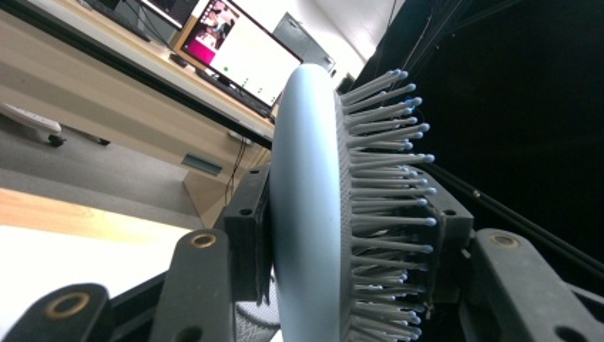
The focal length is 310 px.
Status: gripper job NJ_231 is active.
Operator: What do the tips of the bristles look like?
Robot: The bristles end in small, rounded, pale blue tips.
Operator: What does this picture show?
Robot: A robot gripper holds a light blue hairbrush with grey bristles in a room with desks and a lit computer monitor.
Operator: For this photo, is pixel (289, 67) or the hairbrush at (314, 214) closer to the camera? Reply in plain English.
Robot: For pixel (289, 67) versus the hairbrush at (314, 214), closer to the camera is the hairbrush at (314, 214).
Operator: Pixel (188, 203) or pixel (151, 240): which one is farther away from the camera? Reply in plain English.
Robot: Between pixel (188, 203) and pixel (151, 240), the one lying at greater depth is pixel (188, 203).
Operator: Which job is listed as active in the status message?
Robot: NJ_231
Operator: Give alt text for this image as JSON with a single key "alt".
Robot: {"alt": "A light blue hairbrush held between dark gripper fingers, with desks and a monitor in the background"}
